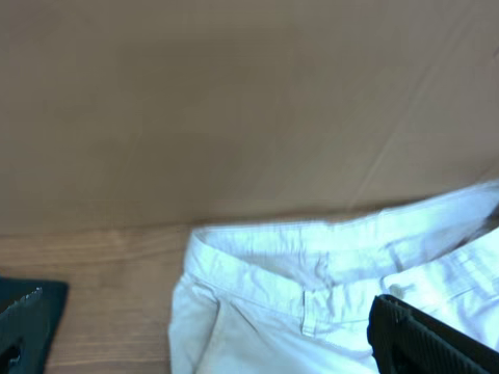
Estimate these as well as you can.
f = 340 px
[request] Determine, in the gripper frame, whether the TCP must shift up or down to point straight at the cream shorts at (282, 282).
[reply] Down
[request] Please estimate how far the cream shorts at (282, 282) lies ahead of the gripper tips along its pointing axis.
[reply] 9.2 in
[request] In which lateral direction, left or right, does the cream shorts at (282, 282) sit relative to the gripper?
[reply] Right
